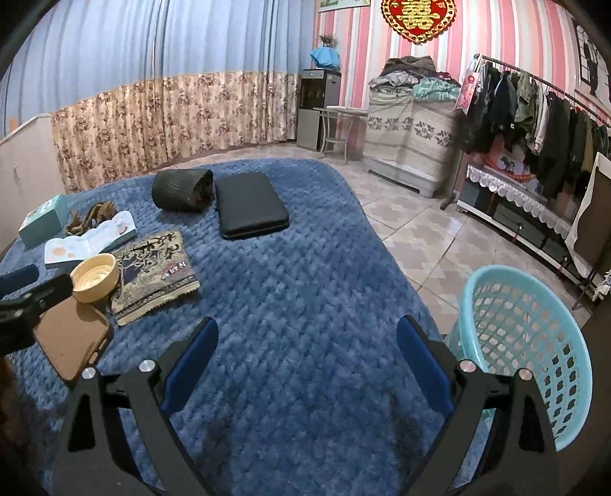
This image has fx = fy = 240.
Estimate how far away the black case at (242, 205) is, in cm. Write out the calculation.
Real size ~ 8.1 cm
Edges: (217, 209), (280, 200)
Size in pixels = sqrt((280 - 217)**2 + (209 - 200)**2) = 64 px
Depth = focal length * real size / size in pixels = 240 * 8.1 / 64 = 30.4 cm
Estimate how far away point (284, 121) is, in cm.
267.4
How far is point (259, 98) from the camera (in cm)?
229.7
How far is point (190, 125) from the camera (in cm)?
200.2
